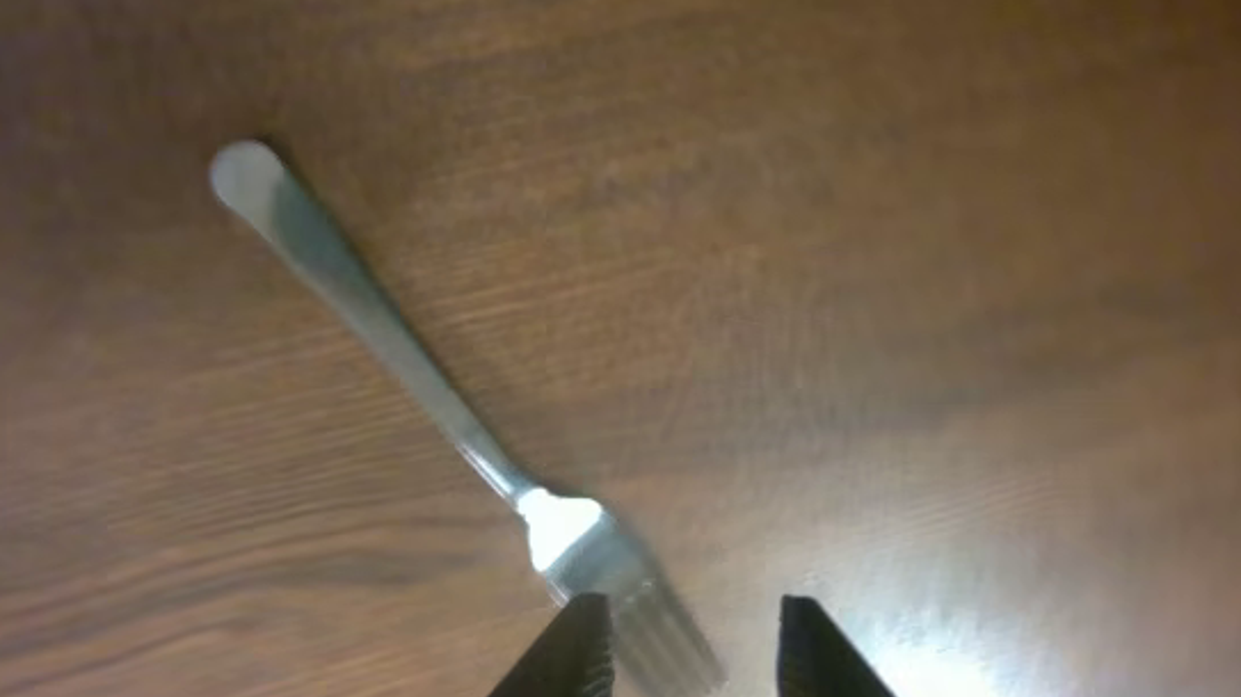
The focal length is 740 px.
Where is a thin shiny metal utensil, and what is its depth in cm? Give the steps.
Pixel: (588, 556)
Edges: (213, 161), (710, 691)
Span in pixels = √((710 − 213)² + (691 − 161)²) = 727 px
Real span ≈ 20.0 cm
Distance from the camera = focal length × real span / span in pixels = 740 × 20.0 / 727 = 20.4 cm
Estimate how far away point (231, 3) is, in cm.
19.3
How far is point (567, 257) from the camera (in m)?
0.206
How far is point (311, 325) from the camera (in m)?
0.198
